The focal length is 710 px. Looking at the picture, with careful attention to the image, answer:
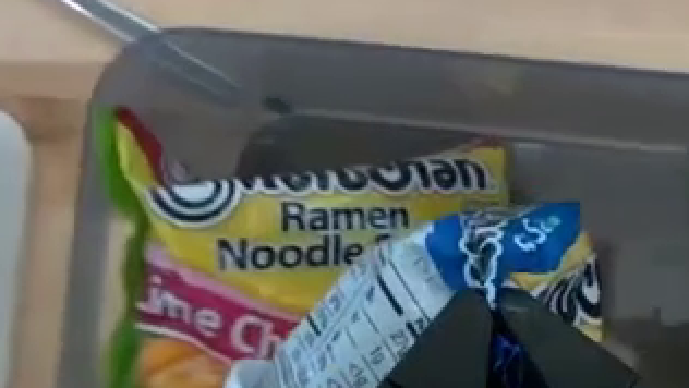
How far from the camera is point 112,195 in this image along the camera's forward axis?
0.188 metres

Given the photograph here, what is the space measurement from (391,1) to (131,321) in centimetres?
14.3

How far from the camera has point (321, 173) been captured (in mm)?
195

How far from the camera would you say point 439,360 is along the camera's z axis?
0.262ft

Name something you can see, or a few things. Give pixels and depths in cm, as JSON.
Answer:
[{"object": "blue-and-white food packet", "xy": [400, 310], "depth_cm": 11.6}, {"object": "ramen pack", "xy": [291, 234], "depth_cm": 18.8}]

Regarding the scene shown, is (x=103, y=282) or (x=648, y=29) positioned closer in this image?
(x=103, y=282)

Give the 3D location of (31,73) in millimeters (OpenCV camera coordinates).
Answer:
(-116, -45, 284)

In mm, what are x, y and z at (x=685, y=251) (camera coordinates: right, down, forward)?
(116, 20, 229)

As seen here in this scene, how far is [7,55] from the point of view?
0.286 meters

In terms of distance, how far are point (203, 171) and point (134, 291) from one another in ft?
0.114

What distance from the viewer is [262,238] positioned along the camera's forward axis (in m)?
0.185

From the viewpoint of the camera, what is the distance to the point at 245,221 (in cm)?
18.4

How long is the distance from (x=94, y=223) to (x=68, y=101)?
0.352 ft

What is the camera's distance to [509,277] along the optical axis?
10.8cm

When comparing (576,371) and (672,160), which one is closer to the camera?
(576,371)

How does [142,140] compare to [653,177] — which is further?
[653,177]

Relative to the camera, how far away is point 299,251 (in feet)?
0.618

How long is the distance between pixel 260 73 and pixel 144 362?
77mm
